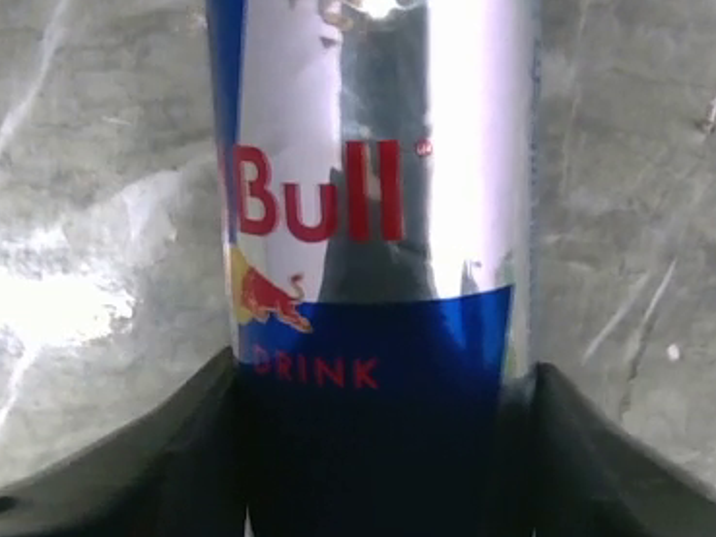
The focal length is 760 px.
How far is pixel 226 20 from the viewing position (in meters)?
0.107

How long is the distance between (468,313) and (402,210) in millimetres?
18

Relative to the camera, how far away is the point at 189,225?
0.153m

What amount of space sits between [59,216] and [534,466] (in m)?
0.104

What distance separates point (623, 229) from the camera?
0.164m

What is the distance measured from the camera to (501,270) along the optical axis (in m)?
0.112

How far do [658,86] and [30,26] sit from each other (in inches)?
4.89

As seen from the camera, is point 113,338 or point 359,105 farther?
point 113,338

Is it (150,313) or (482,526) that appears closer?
(482,526)

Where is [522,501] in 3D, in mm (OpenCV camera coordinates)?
(17, 25, 78)

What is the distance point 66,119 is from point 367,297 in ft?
0.245

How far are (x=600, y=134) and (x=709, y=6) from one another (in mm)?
36

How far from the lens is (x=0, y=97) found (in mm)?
144

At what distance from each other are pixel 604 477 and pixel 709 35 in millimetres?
113

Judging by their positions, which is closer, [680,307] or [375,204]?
[375,204]

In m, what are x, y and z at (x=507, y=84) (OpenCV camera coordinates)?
(0.022, -0.027, 0.108)

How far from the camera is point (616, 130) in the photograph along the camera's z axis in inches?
6.28

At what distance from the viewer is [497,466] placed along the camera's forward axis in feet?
0.320

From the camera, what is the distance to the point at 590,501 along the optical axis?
7.7cm

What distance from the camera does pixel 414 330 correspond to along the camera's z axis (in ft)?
0.354

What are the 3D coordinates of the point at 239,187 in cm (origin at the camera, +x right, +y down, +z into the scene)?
(-1.7, -1.2, 11.2)
